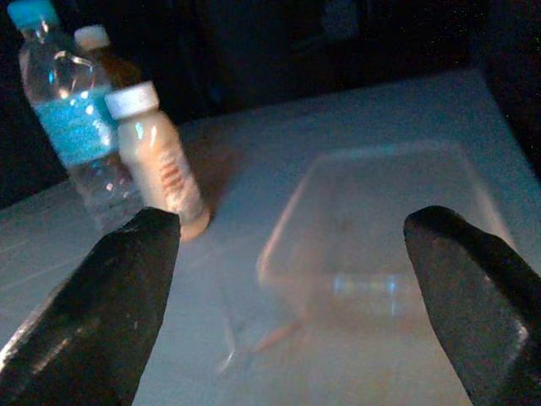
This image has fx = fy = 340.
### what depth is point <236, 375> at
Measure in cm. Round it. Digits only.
17

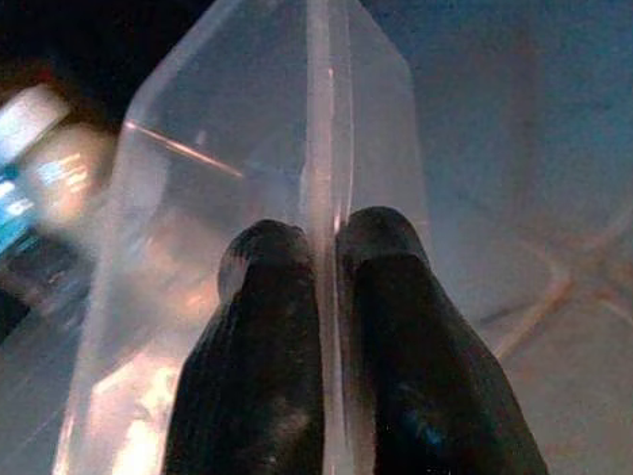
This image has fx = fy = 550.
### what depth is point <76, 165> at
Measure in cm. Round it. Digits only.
26

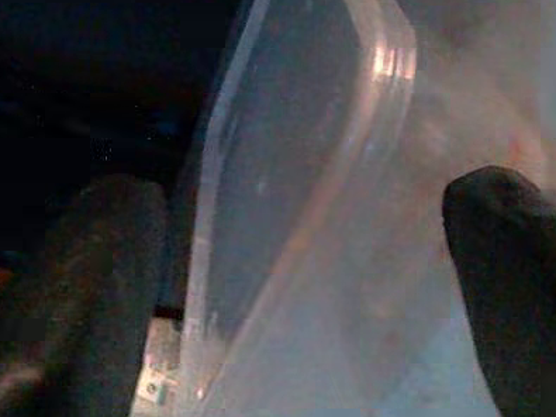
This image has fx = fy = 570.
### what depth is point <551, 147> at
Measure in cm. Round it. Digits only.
12

